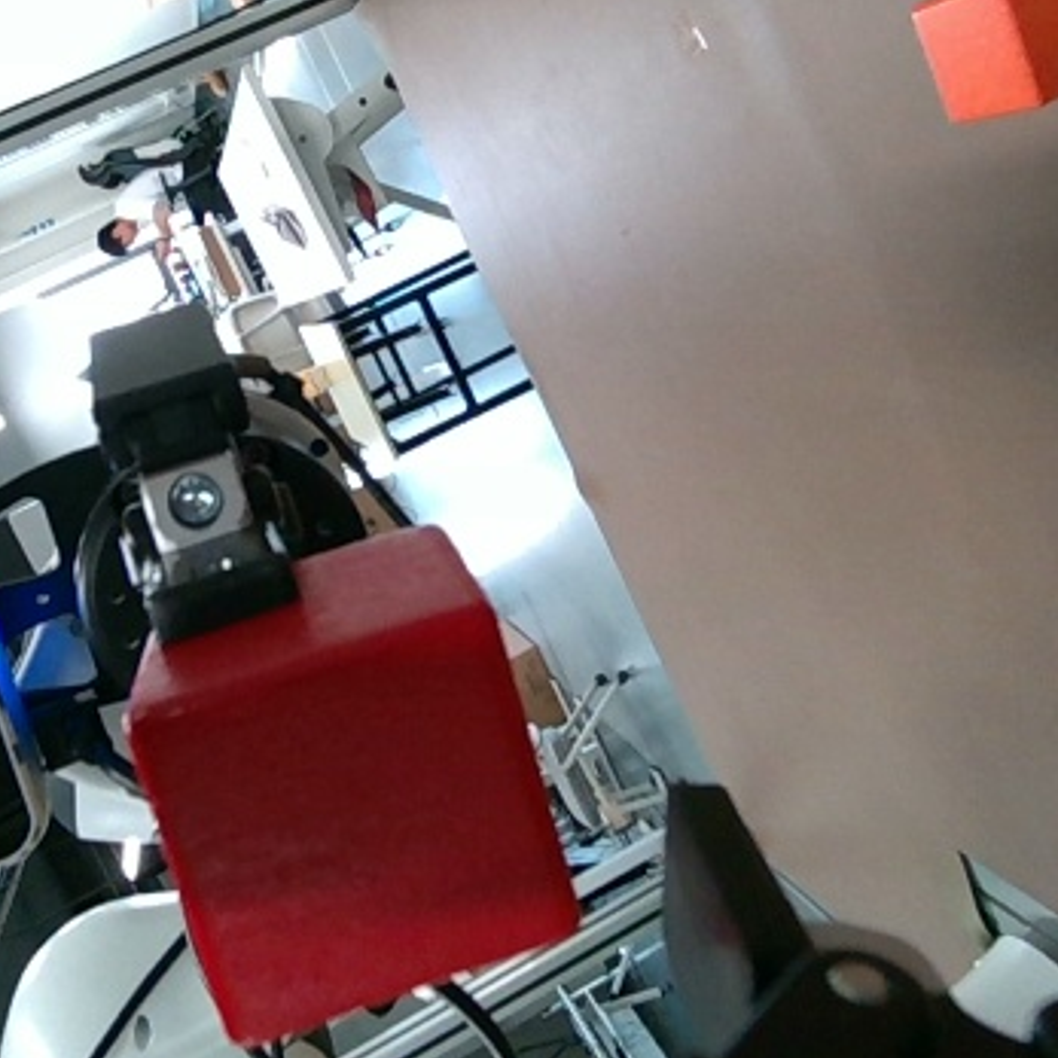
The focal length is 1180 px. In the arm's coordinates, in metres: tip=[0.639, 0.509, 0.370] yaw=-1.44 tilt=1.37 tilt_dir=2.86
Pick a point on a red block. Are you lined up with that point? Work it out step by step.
Red block: pixel (355, 782)
Where the gripper would land if it went straight down: (458, 738)
Gap right in the picture ≈ -0.002 m
Gap up in the picture ≈ -0.007 m
Picture right, in the arm's axes = (cos(yaw), sin(yaw)) = (cos(-1.44), sin(-1.44)) = (0.130, -0.991)
Picture up, in the arm's axes = (-sin(yaw), cos(yaw)) = (0.991, 0.130)
Move = gap right × picture right + gap up × picture up = -0.002 × (0.130, -0.991) + (-0.007) × (0.991, 0.130) = (-0.007, 0.001) m
Goal = tip + move = (0.639, 0.509) + (-0.007, 0.001) = (0.632, 0.510) m
Distance to move = √((-0.007)² + 0.001²) = 0.007 m
Lined up (within 0.02 m)? 0.007 < 0.02, so yes
